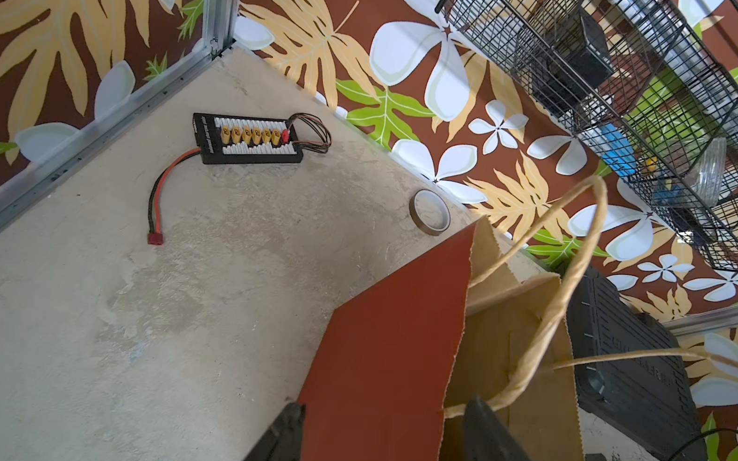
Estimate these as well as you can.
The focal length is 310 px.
**Question:** Tell which is farther away: the spot at pixel (x=713, y=349) or the spot at pixel (x=534, y=459).
**Answer:** The spot at pixel (x=713, y=349) sits farther back.

**Question:** Depth of the spot at pixel (x=138, y=47) from the viewer?
**Answer:** Estimated at 45.0 centimetres.

**Question:** How far apart, point to point, are the spot at pixel (x=713, y=349) and the spot at pixel (x=106, y=329)?
**Answer:** Estimated: 114.6 centimetres.

**Question:** Distance, the spot at pixel (x=365, y=195) to the spot at pixel (x=534, y=459)?
**Answer:** I get 42.0 centimetres.

**Question:** What's the range from the camera to the spot at pixel (x=106, y=329)?
**Answer:** Close to 31.9 centimetres.

**Question:** What's the camera's distance to the spot at pixel (x=118, y=268)?
**Answer:** Close to 34.5 centimetres.

